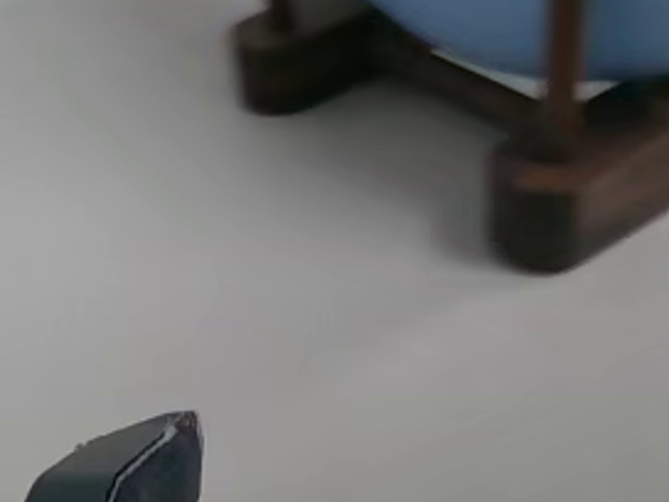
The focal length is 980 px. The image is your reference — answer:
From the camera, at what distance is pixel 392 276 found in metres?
0.21

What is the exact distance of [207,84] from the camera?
28.4cm

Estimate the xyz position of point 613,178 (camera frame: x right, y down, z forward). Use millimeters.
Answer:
(58, -15, 204)

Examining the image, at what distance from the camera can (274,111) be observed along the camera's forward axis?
0.27 metres

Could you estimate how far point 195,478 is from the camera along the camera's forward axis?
102mm

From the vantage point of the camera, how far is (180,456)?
9.7 cm

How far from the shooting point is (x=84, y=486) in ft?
0.25

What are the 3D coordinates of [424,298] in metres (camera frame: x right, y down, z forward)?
(0.019, 0.010, 0.200)

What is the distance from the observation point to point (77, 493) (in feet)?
0.25

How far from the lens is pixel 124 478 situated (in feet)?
0.26

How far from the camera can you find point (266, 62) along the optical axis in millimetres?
264

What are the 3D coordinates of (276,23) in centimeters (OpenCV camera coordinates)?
(-1.5, -6.0, 26.7)
